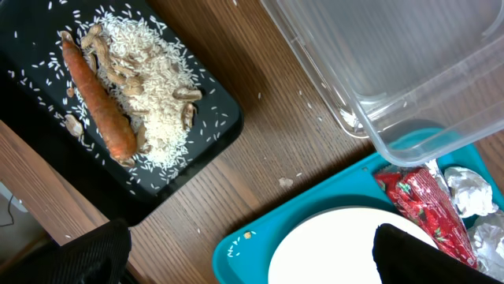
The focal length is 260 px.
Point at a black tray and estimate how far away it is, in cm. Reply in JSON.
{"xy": [127, 201], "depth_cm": 29.4}
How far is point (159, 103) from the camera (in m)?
0.256
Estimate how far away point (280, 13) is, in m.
0.235
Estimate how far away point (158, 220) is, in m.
0.310
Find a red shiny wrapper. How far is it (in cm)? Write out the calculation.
Location: (415, 193)
Edges: (419, 226), (450, 201)
Size in the image = √((450 - 419)² + (226 - 201)²) = 40 px
Physical size ≈ 3.6 cm
Depth = focal length · physical size / size in the image = 260 · 3.6 / 40 = 23.4 cm
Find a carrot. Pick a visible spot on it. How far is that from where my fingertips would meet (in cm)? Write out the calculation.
Where the fingertips would meet: pixel (250, 233), depth ≈ 9.5 cm
Carrot: pixel (113, 123), depth ≈ 24.8 cm
Ahead = object depth - fingertip depth = 24.8 - 9.5 = 15.3 cm
Right of the fingertips ≈ -13.5 cm
Down from the fingertips ≈ -5.2 cm
Total distance = √(ahead² + right² + down²) = √(15.3² + (-13.5)² + (-5.2)²) = 21.1 cm
